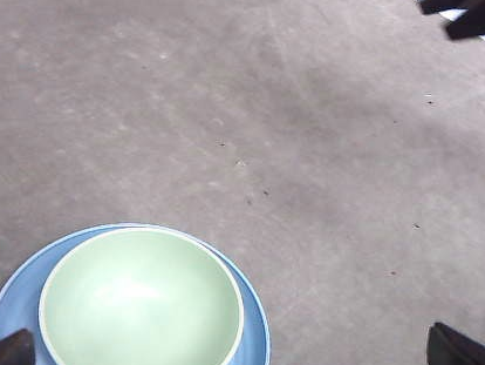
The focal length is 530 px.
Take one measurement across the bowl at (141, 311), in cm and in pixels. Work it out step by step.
Actual span ≈ 13.8 cm
Edges: (39, 317), (243, 317)
Span in pixels = 243 - 39 = 204 px
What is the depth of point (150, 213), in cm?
49.8
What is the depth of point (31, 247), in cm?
44.7
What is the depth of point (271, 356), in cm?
42.5
